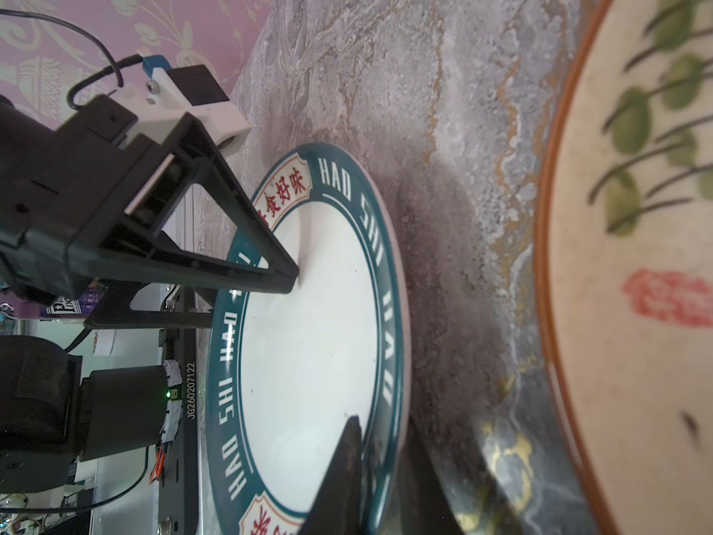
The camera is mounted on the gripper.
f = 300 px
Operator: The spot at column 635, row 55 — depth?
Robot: 0.050 metres
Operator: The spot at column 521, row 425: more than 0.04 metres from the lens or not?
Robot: Yes
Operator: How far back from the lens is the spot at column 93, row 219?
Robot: 0.099 metres
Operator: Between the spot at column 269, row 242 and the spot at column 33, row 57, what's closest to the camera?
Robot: The spot at column 269, row 242
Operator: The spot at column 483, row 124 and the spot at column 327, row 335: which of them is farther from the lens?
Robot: The spot at column 327, row 335
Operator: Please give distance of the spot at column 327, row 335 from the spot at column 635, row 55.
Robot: 0.127 metres
